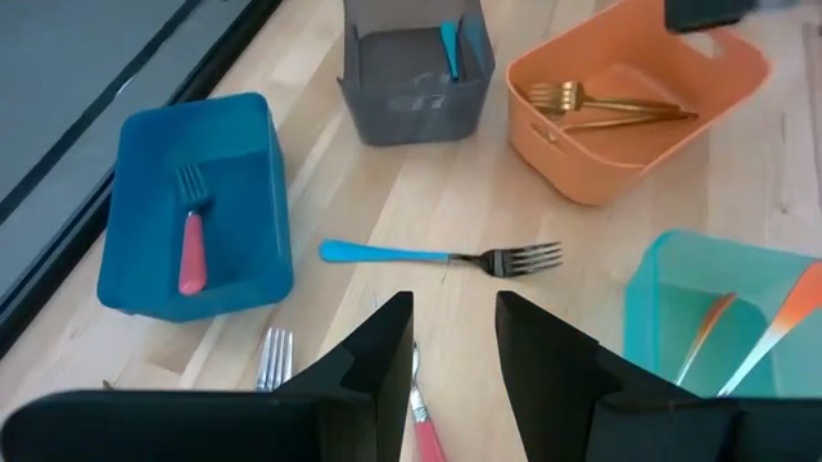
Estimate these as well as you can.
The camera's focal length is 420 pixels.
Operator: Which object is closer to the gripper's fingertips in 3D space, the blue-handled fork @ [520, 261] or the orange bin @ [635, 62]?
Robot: blue-handled fork
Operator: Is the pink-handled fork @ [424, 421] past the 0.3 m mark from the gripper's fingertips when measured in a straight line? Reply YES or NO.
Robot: NO
